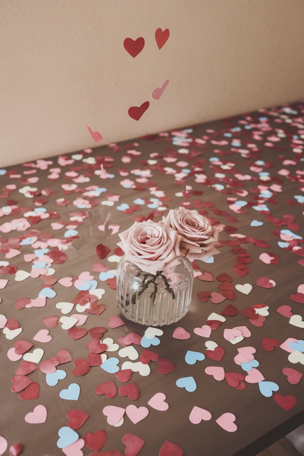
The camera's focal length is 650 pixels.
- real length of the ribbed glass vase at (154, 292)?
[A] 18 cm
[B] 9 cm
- [B]
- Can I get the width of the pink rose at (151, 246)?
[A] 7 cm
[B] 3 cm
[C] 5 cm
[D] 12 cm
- [A]
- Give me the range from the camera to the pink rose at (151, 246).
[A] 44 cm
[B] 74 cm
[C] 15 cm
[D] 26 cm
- [B]
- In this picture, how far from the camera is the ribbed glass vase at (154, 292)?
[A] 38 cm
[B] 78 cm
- [B]
